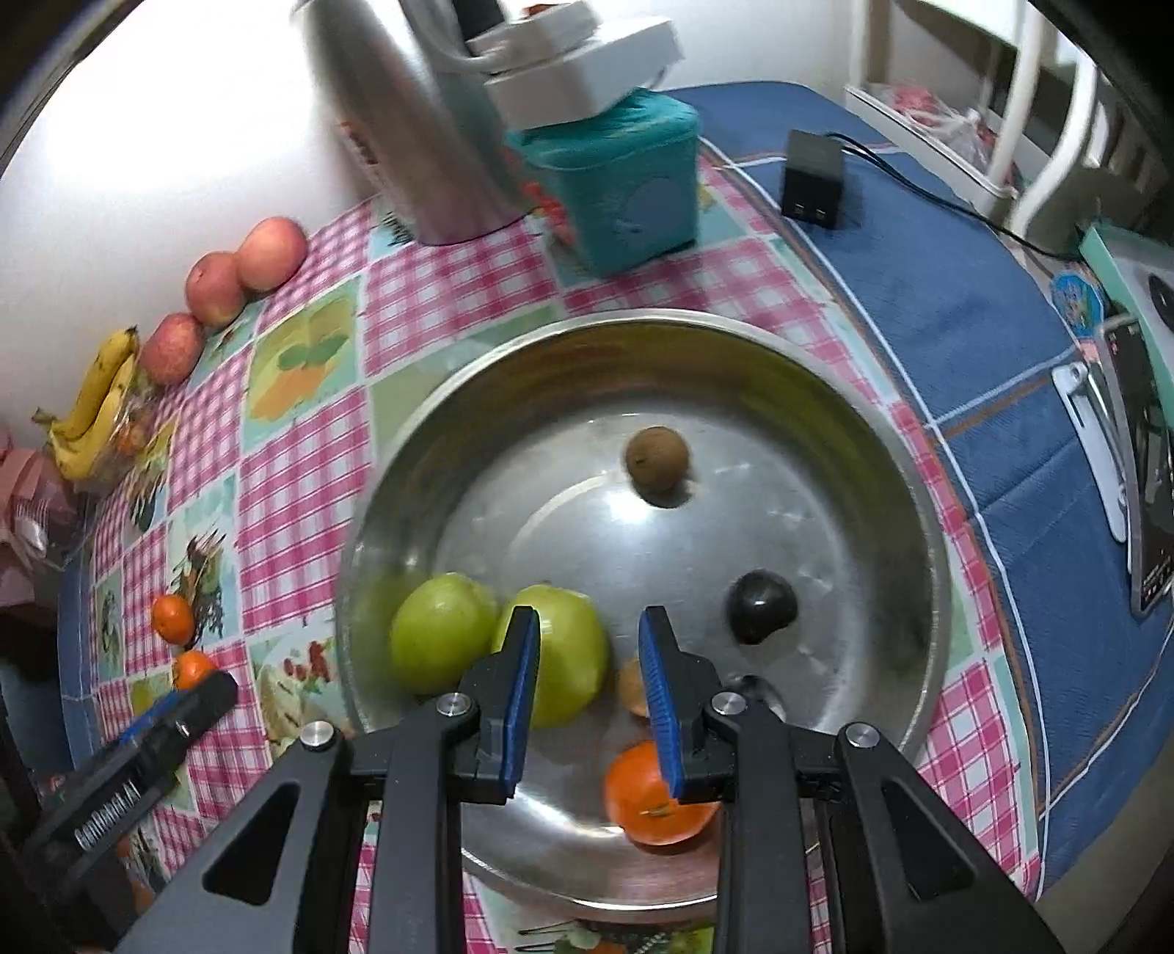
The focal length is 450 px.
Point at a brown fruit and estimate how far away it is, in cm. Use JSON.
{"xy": [656, 458], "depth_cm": 16.2}
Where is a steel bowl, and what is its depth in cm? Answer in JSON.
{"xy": [910, 514], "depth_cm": 12.7}
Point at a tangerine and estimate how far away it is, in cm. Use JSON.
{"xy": [656, 795], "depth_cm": 11.8}
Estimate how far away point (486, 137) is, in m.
0.195
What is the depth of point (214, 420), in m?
0.267
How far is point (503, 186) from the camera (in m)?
0.229
